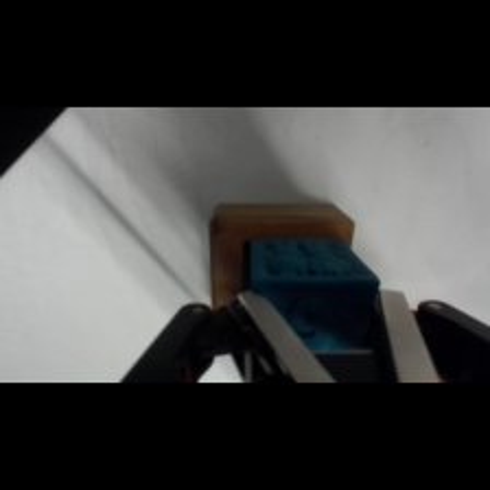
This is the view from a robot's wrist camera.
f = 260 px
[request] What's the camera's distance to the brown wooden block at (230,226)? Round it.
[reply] 6 in.
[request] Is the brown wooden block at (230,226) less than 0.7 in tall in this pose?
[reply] No.
